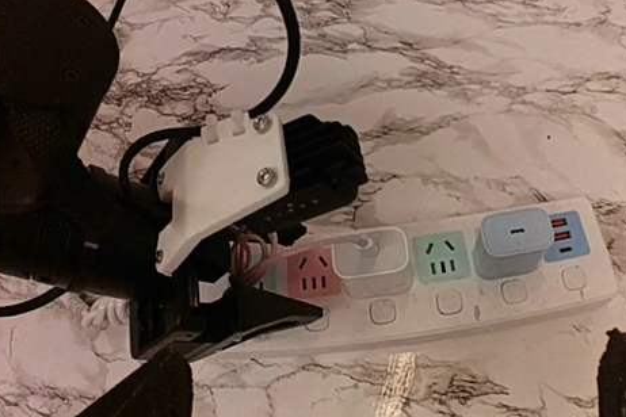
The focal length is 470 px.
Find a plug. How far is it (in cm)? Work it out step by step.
Position in the image: (373, 257)
Opposite edges: (334, 269), (410, 258)
Apparent size = √((410 - 334)² + (269 - 258)²) = 77 px
Actual size ≈ 4.3 cm
Depth = focal length × actual size / apparent size = 470 × 4.3 / 77 = 26.2 cm
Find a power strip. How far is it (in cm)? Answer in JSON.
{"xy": [447, 301], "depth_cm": 27.8}
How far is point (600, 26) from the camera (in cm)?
46.2
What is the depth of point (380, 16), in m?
0.484
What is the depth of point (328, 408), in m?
0.268
